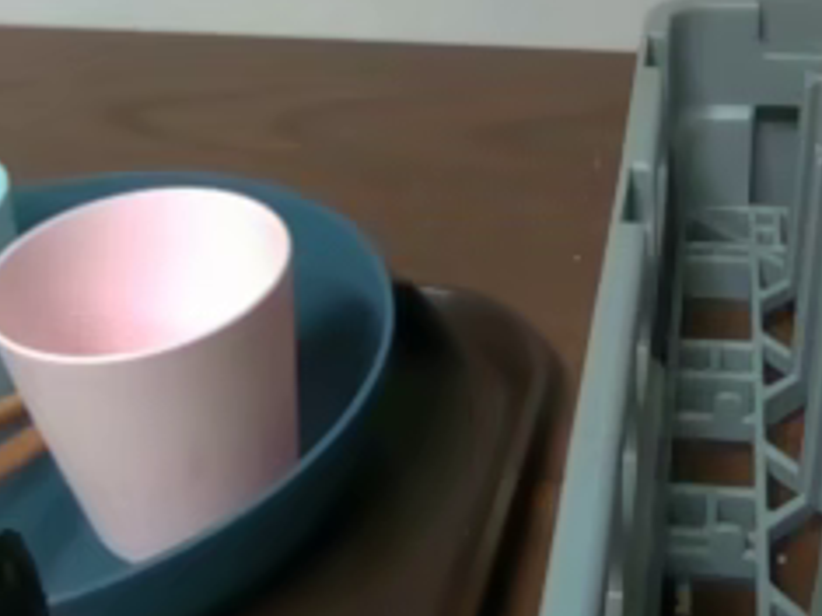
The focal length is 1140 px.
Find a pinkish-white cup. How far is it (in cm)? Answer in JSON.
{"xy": [134, 302], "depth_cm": 31.6}
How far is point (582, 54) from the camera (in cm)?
61.2
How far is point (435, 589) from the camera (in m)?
0.306
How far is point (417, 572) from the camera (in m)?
0.311
